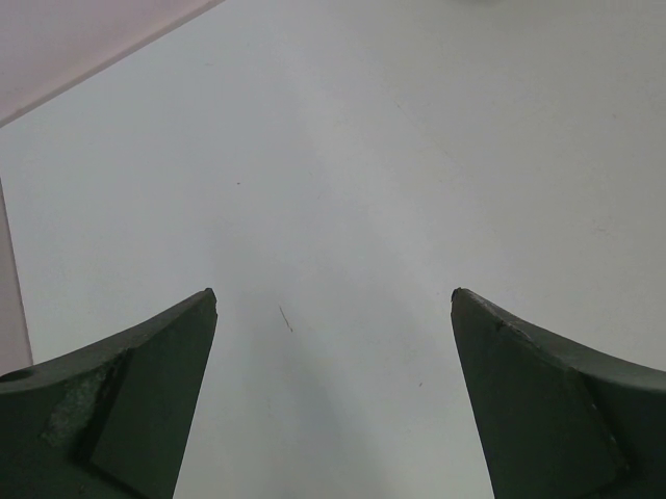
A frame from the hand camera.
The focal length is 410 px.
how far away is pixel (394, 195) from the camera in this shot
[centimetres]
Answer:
36.7cm.
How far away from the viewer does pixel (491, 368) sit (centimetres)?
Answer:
Roughly 11.2cm from the viewpoint.
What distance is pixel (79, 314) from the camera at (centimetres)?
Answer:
It's roughly 39.6cm from the lens.
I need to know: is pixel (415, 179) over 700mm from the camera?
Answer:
no
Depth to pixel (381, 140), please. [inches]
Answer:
It's about 15.2in away.
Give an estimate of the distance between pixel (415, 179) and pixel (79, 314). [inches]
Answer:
roughly 13.8in
